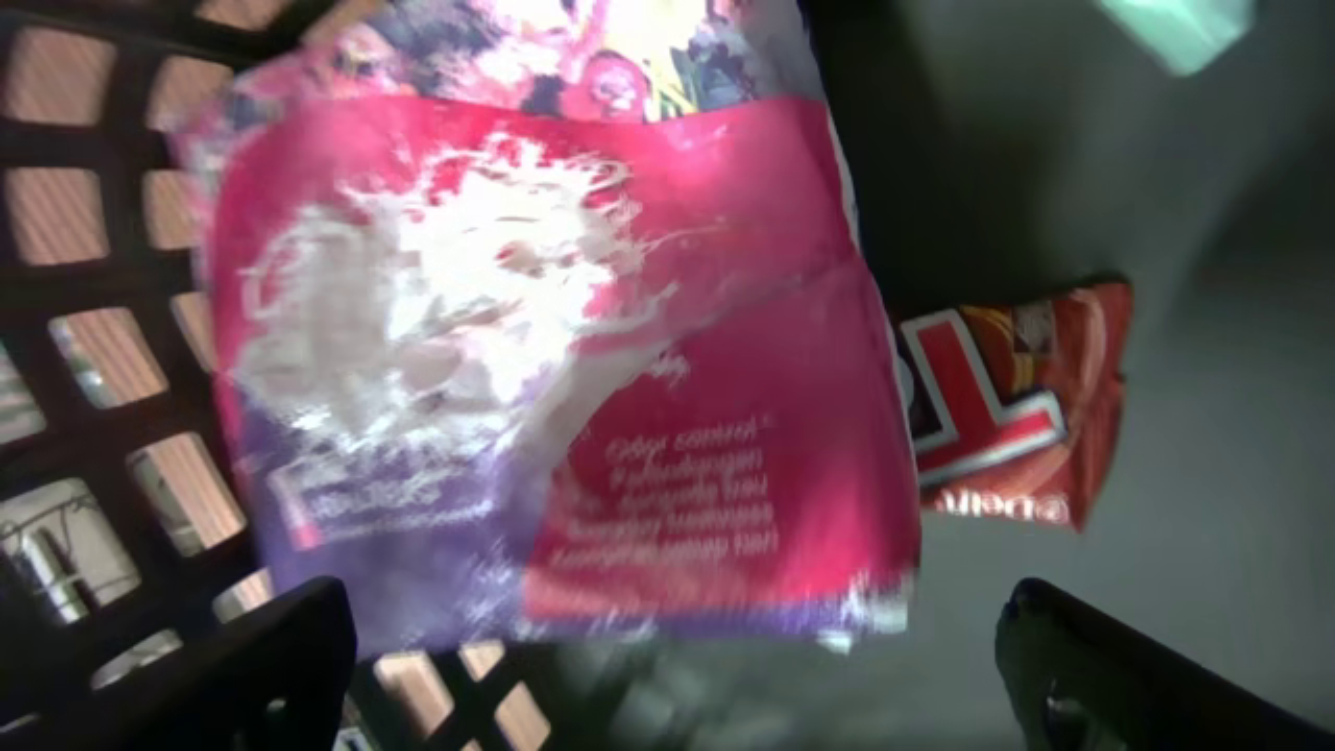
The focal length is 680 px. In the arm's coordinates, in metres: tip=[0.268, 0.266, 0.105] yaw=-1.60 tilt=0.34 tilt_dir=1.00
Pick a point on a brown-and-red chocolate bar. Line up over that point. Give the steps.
Brown-and-red chocolate bar: at (1008, 368)
Where the gripper would land: (684, 579)
Offset right in the picture ~ 0.051 m
Offset up in the picture ~ 0.024 m
Picture right, in the arm's axes = (cos(yaw), sin(yaw)) = (cos(-1.60), sin(-1.60)) = (-0.029, -1.000)
Picture up, in the arm's axes = (-sin(yaw), cos(yaw)) = (1.000, -0.029)
Move = offset right * picture right + offset up * picture up = 0.051 * (-0.029, -1.000) + 0.024 * (1.000, -0.029) = (0.023, -0.052) m
New position = tip + move = (0.268, 0.266) + (0.023, -0.052) = (0.291, 0.214) m
Distance to move = sqrt(0.023**2 + (-0.052)**2) = 0.057 m
Already lined up (within 0.02 m)? 0.057 >= 0.02, so no
